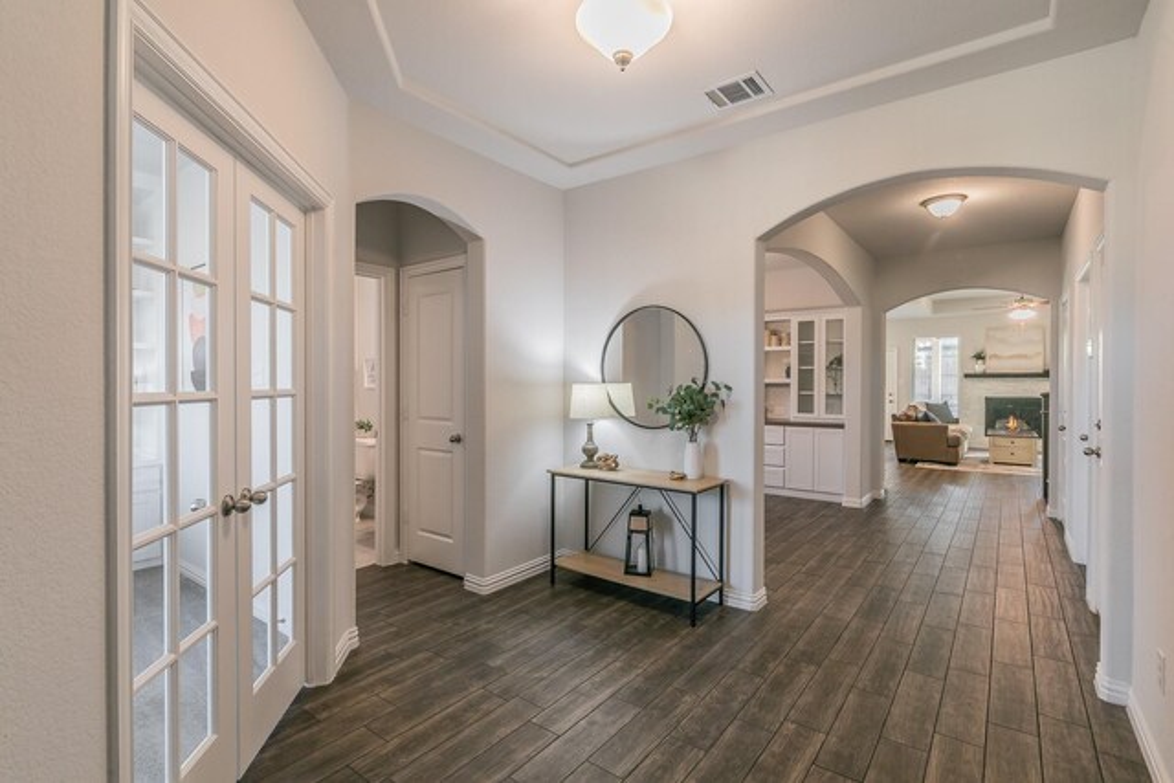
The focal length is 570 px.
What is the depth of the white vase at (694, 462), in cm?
334.8
